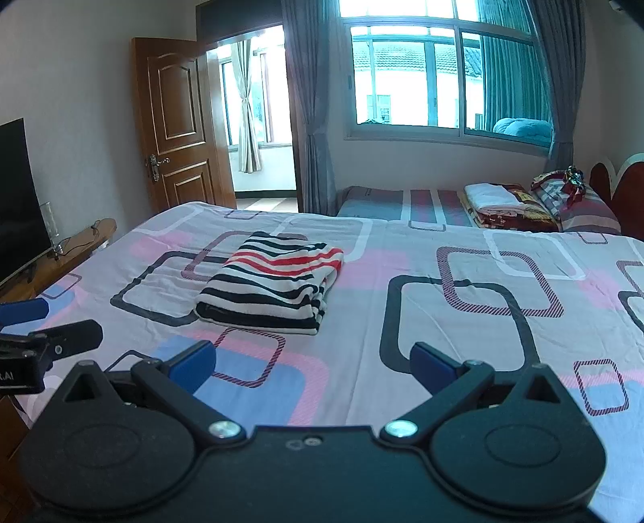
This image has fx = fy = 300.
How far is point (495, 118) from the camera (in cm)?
256.9
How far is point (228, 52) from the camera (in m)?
2.90
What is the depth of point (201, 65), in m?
1.84
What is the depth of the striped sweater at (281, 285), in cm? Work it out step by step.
Physical size ≈ 20.7 cm
Edge pixels: (216, 273), (325, 293)
Size in pixels = √((325 − 216)² + (293 − 273)²) = 111 px
Distance from the camera = focal length × physical size / size in pixels = 300 × 20.7 / 111 = 55.9 cm
